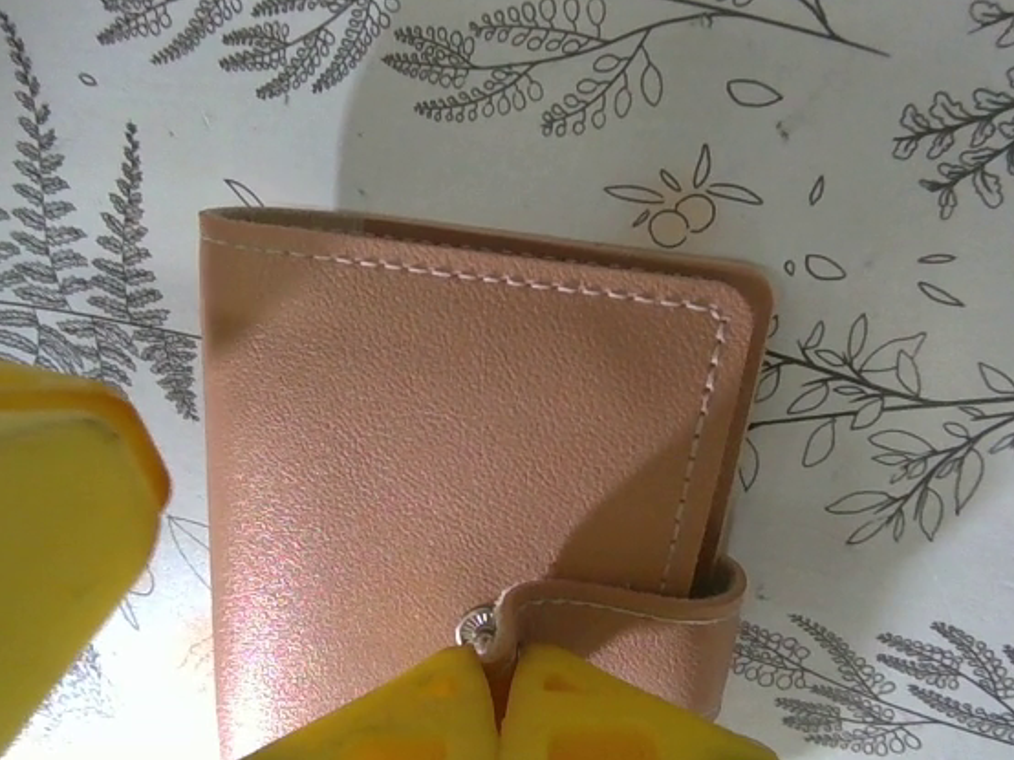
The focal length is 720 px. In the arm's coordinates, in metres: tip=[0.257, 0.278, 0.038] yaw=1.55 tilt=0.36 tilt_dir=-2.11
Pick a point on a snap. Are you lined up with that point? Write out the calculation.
Snap: at (478, 623)
Spot straight below the gripper: (544, 592)
Gap right in the image ≈ -0.004 m
Gap up in the image ≈ 0.006 m, ignoring height (the point only appears below the landing spot because of the viewpoint)
Image right, in the arm's axes = (cos(yaw), sin(yaw)) = (cos(1.55), sin(1.55)) = (0.021, 1.000)
Image up, in the arm's axes = (-sin(yaw), cos(yaw)) = (-1.000, 0.021)
Move = gap right × image right + gap up × image up = -0.004 × (0.021, 1.000) + 0.006 × (-1.000, 0.021) = (-0.006, -0.004) m
Goal = tip + move = (0.257, 0.278) + (-0.006, -0.004) = (0.251, 0.274) m
Length of the move = √((-0.006)² + (-0.004)²) = 0.007 m
Lined up (within 0.02 m)? 0.007 < 0.02, so yes
